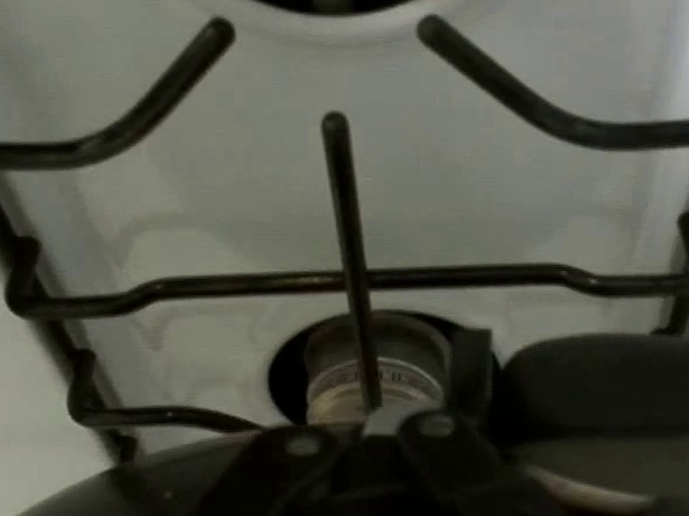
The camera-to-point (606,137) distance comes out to 0.206 m.
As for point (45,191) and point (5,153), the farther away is point (45,191).
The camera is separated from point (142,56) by 0.245 m.
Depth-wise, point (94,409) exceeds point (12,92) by 0.085 m.
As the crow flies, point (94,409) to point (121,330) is 0.036 m.
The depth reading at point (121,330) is 0.327 m.
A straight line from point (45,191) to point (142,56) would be 0.062 m long.
